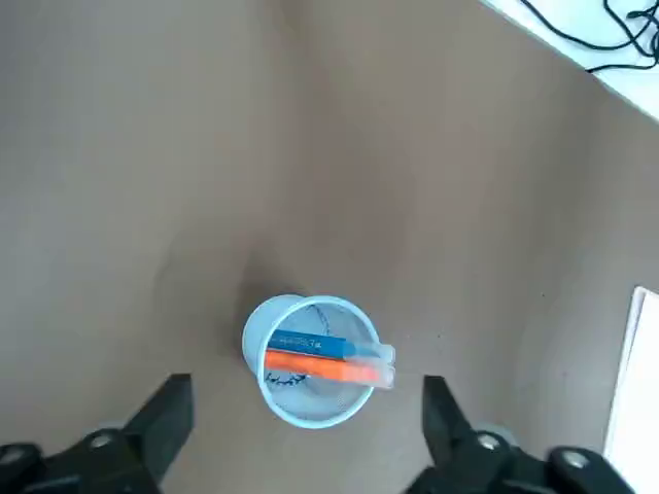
What left-right shift would put the TCP in line with the marker at (309, 343)? Give it in centimeters.
=> Left 1.0 cm.
Distance, please: fingertips to the blue cup at (258, 339). Give it in centimeters.
=> 12.8 cm.
How far should the end effector advance along its axis to be level with the marker at (309, 343)? Give it in centimeters.
=> 13.3 cm.
How far would my fingertips travel in a straight line to get to the pencil at (320, 367)? Give it in centimeters.
=> 12.1 cm.
